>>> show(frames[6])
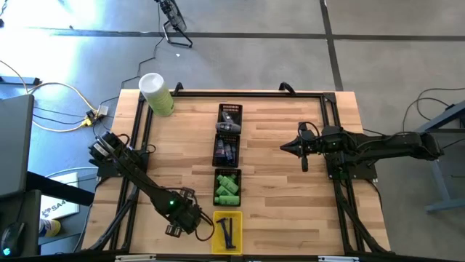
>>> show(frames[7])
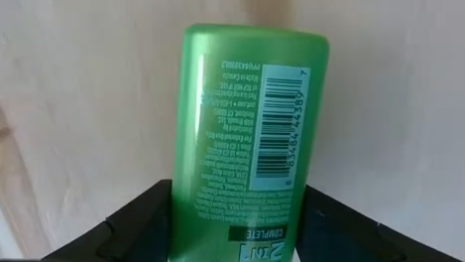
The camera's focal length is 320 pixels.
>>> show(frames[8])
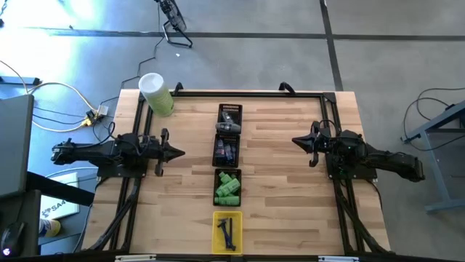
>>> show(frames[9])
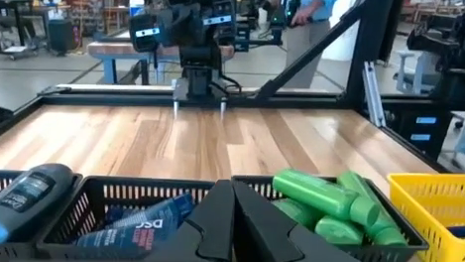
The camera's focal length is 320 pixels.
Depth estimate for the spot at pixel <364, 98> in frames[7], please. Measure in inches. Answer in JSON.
{"value_in": 4.7}

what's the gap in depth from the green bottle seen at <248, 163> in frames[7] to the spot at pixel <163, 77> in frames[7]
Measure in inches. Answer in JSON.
{"value_in": 1.2}

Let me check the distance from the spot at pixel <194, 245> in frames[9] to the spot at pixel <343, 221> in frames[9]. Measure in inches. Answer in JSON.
{"value_in": 10.2}

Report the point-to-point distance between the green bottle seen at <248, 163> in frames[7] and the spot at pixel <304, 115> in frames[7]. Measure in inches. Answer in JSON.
{"value_in": 0.7}

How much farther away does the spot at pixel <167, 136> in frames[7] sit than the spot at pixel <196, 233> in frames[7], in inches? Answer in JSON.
{"value_in": 1.2}

